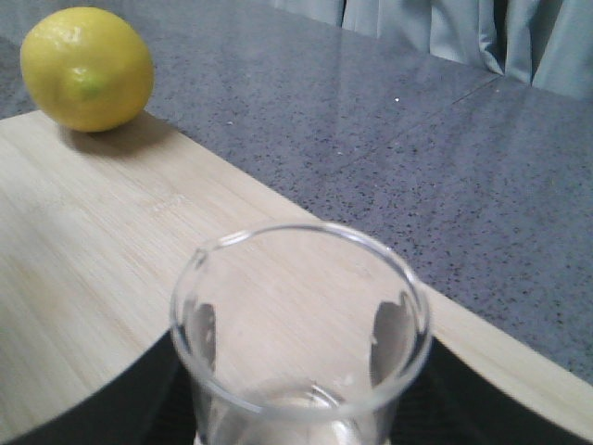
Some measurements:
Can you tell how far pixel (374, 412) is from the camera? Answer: 3.1 in
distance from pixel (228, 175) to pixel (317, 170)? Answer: 2.7 in
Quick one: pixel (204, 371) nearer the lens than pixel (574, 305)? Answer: yes
